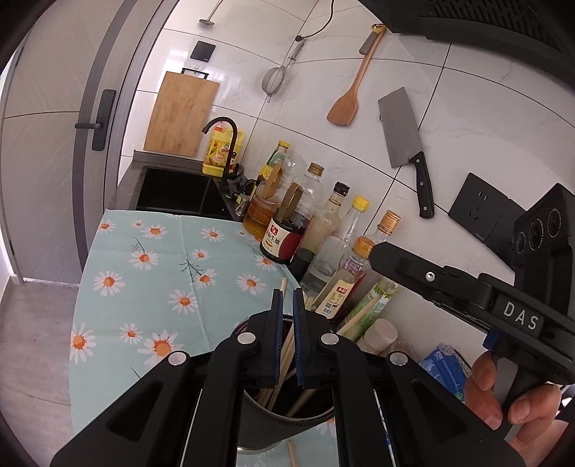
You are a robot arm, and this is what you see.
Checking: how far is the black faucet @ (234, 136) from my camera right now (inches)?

It's roughly 32.0 in from the lens.

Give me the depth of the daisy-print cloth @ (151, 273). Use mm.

Depth: 358 mm.

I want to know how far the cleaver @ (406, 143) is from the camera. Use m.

Somewhere near 0.365 m.

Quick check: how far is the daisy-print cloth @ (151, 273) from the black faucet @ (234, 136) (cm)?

Straight line: 66.6 cm.

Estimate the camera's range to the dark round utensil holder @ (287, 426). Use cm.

Its depth is about 11.7 cm.

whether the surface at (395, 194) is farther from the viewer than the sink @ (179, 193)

No

